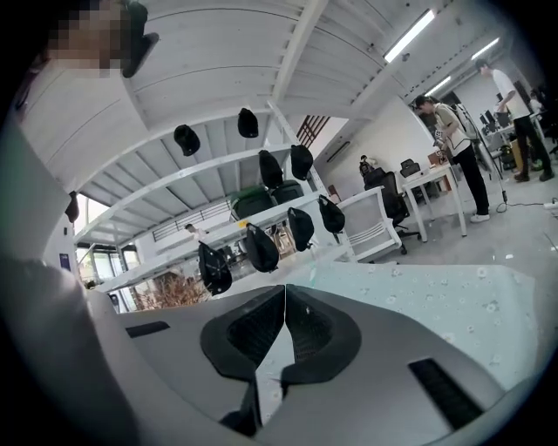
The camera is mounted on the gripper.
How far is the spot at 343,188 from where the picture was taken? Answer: approx. 474 cm
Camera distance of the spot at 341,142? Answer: approx. 393 cm
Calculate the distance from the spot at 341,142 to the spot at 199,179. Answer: approx. 475 cm
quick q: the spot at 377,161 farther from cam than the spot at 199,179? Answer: yes
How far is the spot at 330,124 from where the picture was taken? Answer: approx. 317 cm
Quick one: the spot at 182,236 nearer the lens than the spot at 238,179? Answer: no
